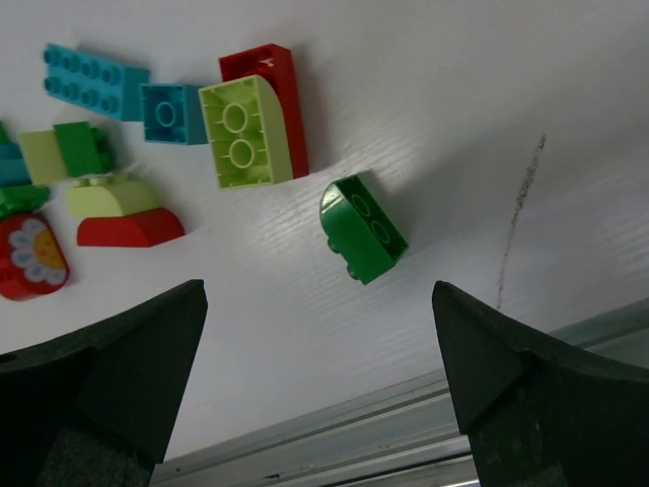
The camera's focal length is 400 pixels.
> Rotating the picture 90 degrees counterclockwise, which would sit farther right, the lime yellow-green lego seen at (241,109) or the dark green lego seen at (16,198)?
The dark green lego
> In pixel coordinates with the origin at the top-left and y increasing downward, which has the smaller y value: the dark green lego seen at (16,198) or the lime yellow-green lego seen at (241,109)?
The lime yellow-green lego
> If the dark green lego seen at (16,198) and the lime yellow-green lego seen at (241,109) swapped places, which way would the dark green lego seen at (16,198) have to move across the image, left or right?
Right
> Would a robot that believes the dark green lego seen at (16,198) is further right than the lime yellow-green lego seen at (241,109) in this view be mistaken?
Yes
